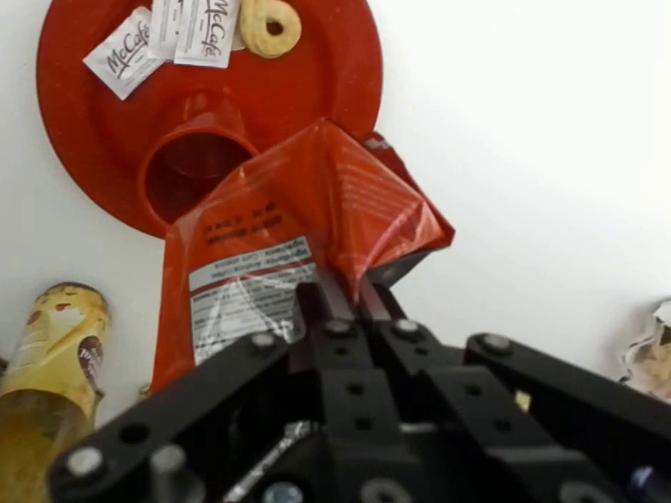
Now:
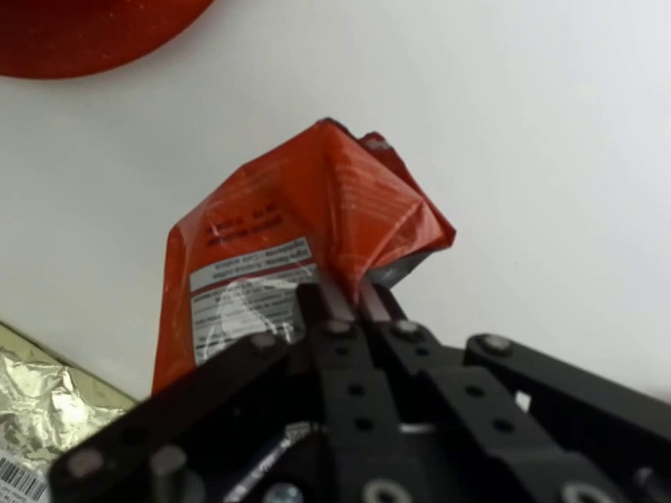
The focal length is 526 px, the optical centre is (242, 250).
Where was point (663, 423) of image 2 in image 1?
on the gripper
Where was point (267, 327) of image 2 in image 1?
moved
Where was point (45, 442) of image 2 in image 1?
hidden
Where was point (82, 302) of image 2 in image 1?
hidden
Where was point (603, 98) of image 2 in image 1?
[552, 173]
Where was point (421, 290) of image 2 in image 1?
[486, 298]
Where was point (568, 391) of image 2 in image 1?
on the gripper
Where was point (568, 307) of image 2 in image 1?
[573, 281]
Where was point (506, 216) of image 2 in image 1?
[522, 242]
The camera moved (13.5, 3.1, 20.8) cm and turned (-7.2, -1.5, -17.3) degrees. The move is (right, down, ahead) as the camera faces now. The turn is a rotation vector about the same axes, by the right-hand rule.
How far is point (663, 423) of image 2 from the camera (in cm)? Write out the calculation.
In image 1: it moves with the camera, so can't triangulate
Depth by eye ≈ 9.7 cm
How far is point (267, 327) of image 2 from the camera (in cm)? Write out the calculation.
In image 1: it moved, so can't triangulate
Depth by eye ≈ 15.9 cm
